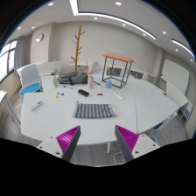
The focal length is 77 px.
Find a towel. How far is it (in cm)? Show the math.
Position in the image: (93, 110)
Opposite edges: (74, 111), (114, 111)
Size in pixels = 114 − 74 = 40 px
Actual size ≈ 34.9 cm
Distance from the camera = focal length × actual size / size in pixels = 77 × 34.9 / 40 = 67.2 cm
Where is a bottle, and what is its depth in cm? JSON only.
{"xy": [90, 80], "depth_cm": 93.8}
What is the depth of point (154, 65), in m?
3.265
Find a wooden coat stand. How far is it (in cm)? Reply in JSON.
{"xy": [78, 45], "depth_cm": 121.8}
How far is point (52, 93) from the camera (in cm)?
79.6
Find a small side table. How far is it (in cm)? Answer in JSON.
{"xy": [118, 57], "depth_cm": 88.5}
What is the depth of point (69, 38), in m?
2.050
